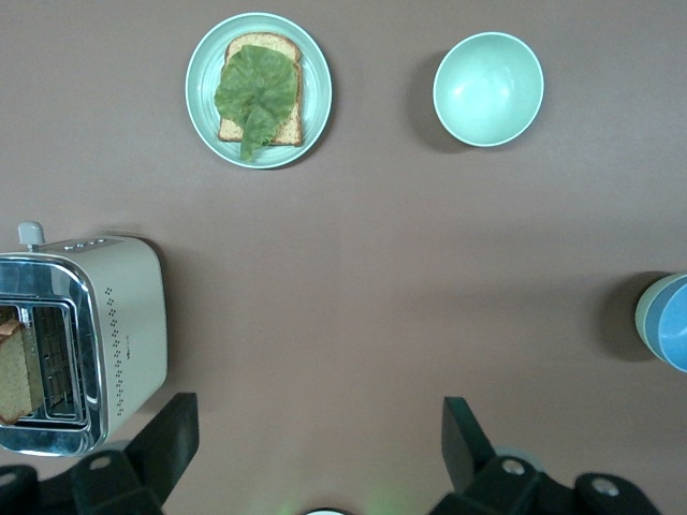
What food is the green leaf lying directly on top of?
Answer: a slice of bread
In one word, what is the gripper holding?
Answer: nothing
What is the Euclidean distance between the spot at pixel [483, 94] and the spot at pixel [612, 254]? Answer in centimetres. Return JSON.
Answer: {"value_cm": 29.4}
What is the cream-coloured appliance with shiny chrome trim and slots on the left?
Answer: a toaster
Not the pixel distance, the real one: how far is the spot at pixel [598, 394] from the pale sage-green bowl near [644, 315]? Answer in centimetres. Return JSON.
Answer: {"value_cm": 14.8}
